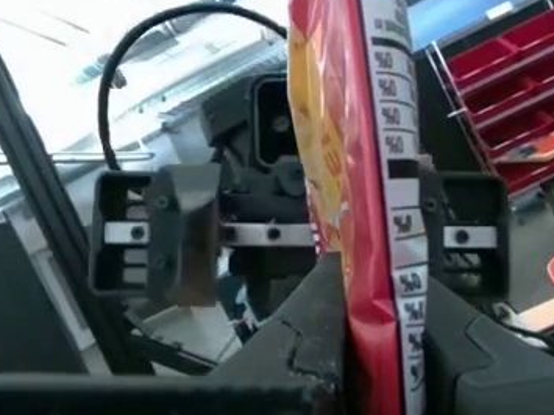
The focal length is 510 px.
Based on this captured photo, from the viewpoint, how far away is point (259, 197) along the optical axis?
0.225 meters

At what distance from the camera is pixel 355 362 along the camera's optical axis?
0.076m

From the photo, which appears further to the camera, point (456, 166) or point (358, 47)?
point (456, 166)

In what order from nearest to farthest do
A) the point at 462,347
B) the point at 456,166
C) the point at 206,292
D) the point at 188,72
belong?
the point at 462,347, the point at 206,292, the point at 456,166, the point at 188,72

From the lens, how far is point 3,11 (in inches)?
141.93

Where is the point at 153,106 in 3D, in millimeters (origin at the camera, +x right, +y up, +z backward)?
(-1108, 916, -4607)

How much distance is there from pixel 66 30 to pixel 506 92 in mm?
3457

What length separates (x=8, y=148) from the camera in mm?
577

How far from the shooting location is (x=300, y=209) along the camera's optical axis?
0.723 ft

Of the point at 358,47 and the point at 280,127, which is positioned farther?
the point at 280,127

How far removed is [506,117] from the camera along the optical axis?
3.598 m

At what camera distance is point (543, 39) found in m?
3.730

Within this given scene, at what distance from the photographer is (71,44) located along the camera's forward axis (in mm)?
4082

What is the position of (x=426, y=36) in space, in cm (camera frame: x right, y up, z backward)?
(128.4, 146.1, -418.0)

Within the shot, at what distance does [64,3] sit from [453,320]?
4.318 metres

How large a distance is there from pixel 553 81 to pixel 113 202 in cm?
400.8

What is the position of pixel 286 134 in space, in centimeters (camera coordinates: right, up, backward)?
(0.5, 3.5, -24.4)

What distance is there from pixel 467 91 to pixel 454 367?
4.086 metres

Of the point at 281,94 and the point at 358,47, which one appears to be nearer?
the point at 358,47

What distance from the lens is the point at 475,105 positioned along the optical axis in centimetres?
379.1

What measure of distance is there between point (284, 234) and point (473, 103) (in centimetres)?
397.2

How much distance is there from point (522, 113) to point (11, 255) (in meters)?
3.551

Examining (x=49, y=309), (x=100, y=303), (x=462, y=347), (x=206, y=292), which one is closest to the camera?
(x=462, y=347)
